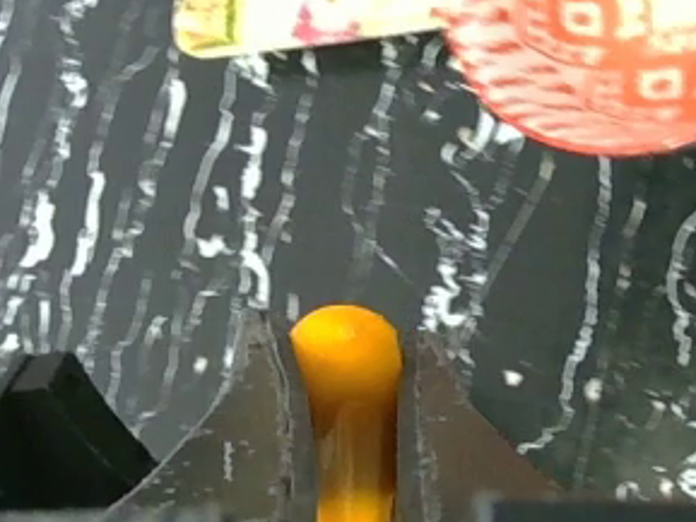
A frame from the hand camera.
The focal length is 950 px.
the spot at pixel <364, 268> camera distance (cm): 32.0
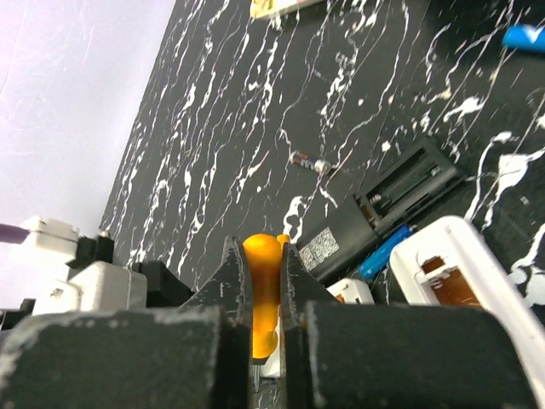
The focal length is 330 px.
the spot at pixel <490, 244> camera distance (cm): 17.5
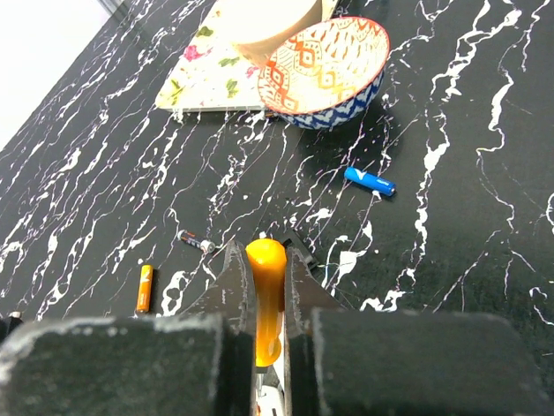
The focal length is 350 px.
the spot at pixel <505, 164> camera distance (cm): 24.7
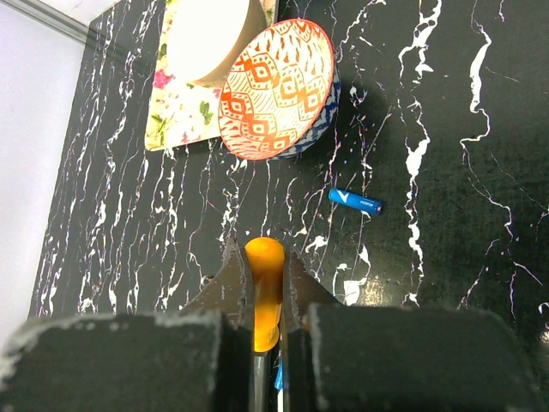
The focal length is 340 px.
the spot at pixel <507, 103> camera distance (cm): 21.2
